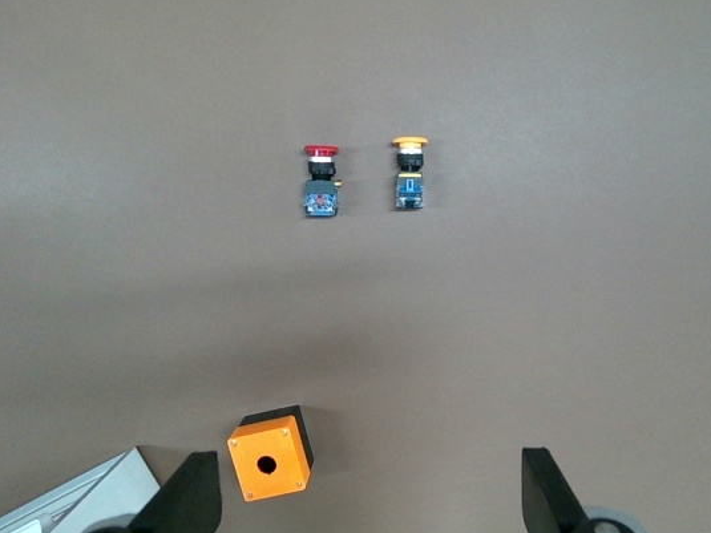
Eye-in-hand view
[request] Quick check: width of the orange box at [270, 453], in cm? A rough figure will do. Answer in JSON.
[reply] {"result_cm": 8}
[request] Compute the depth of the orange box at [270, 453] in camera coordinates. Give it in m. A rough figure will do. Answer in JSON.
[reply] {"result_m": 0.58}
